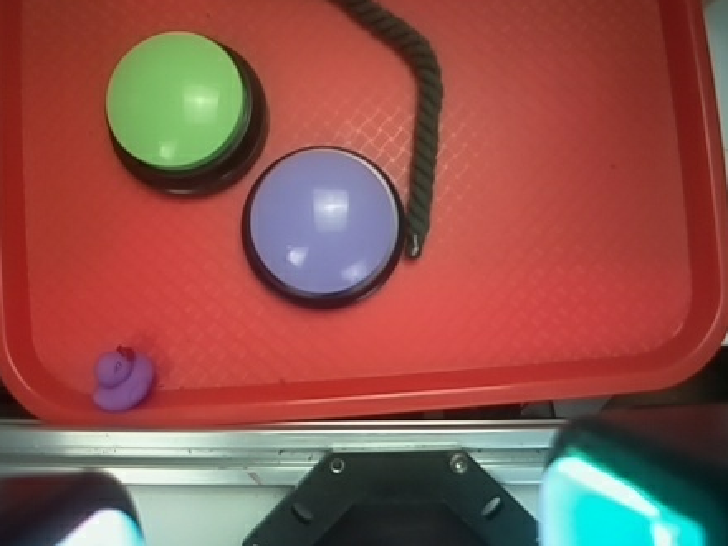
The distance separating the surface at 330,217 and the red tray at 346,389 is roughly 94 mm.
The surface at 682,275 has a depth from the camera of 321 mm.
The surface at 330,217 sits 282 mm from the camera.
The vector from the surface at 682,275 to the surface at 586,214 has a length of 68 mm.
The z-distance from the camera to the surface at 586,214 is 322 mm.
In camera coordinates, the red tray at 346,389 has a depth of 299 mm.
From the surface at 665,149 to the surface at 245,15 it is 264 mm.
